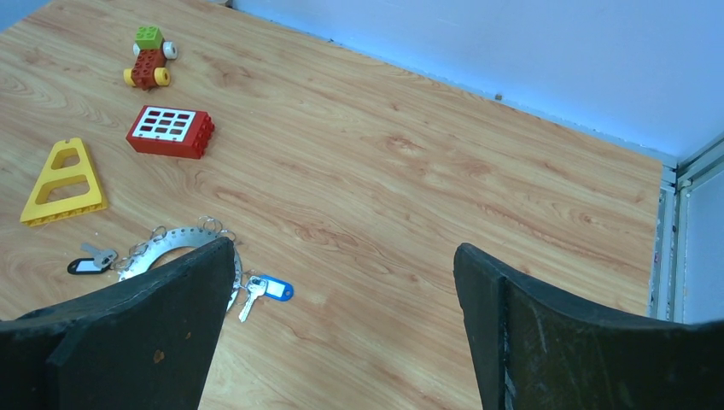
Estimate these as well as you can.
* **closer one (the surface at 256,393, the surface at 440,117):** the surface at 256,393
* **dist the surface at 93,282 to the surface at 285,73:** 411 mm
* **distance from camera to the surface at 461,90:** 604 mm
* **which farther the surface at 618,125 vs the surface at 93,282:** the surface at 618,125
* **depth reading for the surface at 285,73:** 617 mm
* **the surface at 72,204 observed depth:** 468 mm
